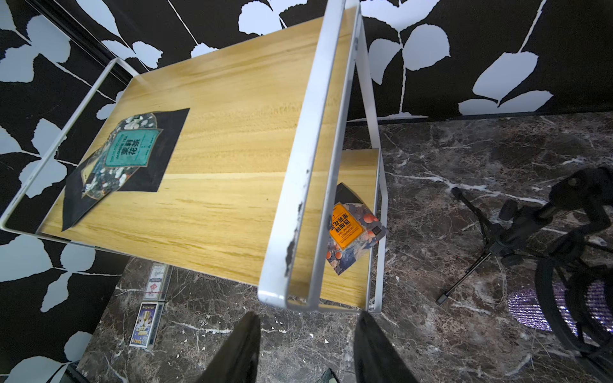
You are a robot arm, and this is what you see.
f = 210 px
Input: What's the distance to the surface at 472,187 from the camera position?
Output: 39.1 cm
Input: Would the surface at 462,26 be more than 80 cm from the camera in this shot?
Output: no
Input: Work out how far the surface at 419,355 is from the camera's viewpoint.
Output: 32.8 cm
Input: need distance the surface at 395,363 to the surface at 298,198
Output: 5.8 cm
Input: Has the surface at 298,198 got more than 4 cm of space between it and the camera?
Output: yes
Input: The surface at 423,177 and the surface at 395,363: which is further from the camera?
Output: the surface at 423,177
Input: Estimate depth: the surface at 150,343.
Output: 49.9 cm
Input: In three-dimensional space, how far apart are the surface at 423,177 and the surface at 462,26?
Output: 23.6 cm
